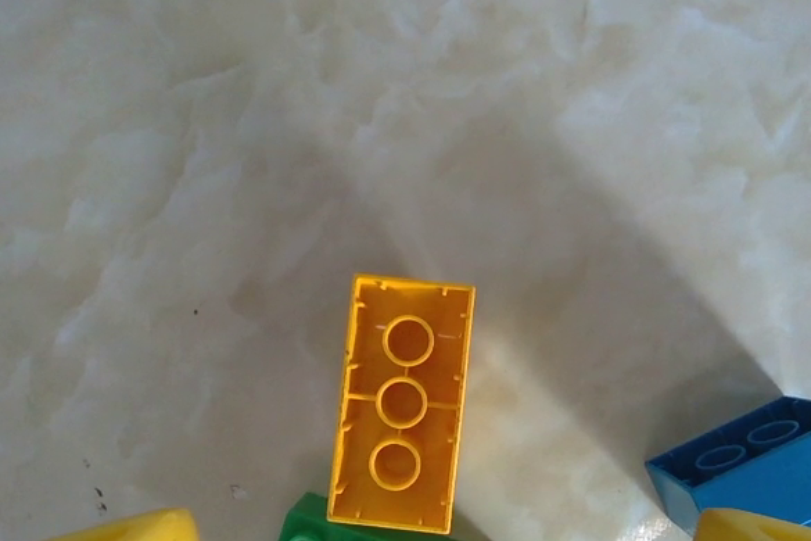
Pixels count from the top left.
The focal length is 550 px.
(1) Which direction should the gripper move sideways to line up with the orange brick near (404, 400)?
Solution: left
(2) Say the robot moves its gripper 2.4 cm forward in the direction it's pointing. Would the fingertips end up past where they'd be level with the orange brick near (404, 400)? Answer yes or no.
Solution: no
